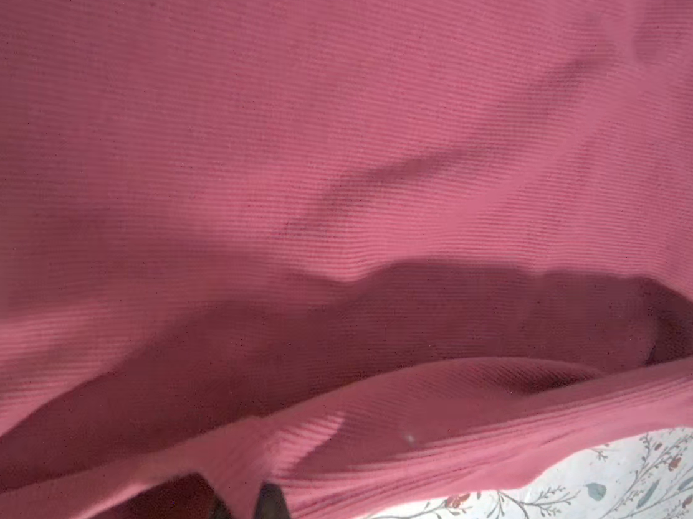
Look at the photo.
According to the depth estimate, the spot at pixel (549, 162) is 167 mm from the camera.
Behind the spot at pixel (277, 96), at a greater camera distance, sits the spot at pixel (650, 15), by 60 mm.
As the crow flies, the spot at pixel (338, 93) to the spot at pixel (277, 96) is 18 mm.
